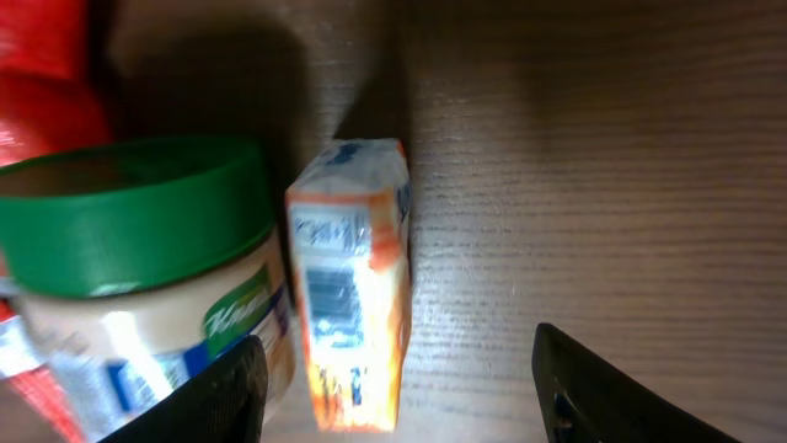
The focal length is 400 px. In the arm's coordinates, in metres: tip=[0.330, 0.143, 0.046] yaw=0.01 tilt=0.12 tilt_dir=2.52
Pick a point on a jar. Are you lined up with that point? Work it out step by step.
Jar: at (140, 238)
Going straight down, the gripper lands at: (391, 349)
Error right in the image ≈ -0.055 m
Error up in the image ≈ 0.032 m
Image right, in the arm's axes = (cos(yaw), sin(yaw)) = (cos(0.01), sin(0.01)) = (1.000, 0.010)
Image up, in the arm's axes = (-sin(yaw), cos(yaw)) = (-0.010, 1.000)
Move = error right × image right + error up × image up = -0.055 × (1.000, 0.010) + 0.032 × (-0.010, 1.000) = (-0.055, 0.031) m
Goal = tip + move = (0.330, 0.143) + (-0.055, 0.031) = (0.275, 0.174) m
Distance to move = √((-0.055)² + 0.031²) = 0.063 m
Lined up (within 0.02 m)? 0.063 ≥ 0.02, so no
